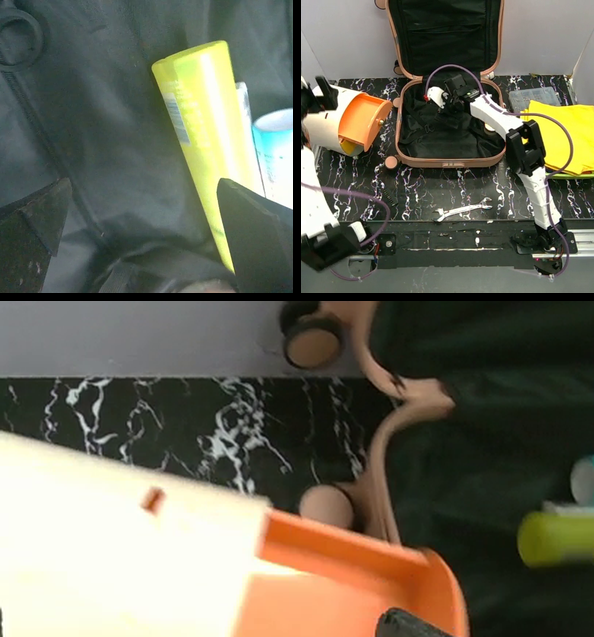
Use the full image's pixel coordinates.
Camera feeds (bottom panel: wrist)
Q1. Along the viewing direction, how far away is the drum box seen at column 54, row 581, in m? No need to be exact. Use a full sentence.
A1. Along the camera's viewing axis, the drum box seen at column 54, row 581 is 0.26 metres out.

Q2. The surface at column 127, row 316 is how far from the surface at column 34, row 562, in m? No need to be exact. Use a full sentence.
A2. The straight-line distance between the surface at column 34, row 562 and the surface at column 127, row 316 is 0.40 metres.

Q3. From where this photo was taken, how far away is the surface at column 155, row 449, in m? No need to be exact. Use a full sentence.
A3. The surface at column 155, row 449 appears at a camera distance of 0.62 metres.

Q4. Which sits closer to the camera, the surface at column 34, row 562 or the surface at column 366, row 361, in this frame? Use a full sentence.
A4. Of the surface at column 34, row 562 and the surface at column 366, row 361, the camera is closer to the surface at column 34, row 562.

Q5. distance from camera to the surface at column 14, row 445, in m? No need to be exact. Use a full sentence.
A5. The picture puts the surface at column 14, row 445 at a depth of 0.32 metres.

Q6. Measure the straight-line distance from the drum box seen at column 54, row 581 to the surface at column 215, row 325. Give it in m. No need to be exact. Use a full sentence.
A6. Going straight from the drum box seen at column 54, row 581 to the surface at column 215, row 325 covers 0.42 metres.

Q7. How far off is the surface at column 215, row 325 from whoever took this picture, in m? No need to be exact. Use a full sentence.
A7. From the viewpoint of this photo, the surface at column 215, row 325 is 0.64 metres away.

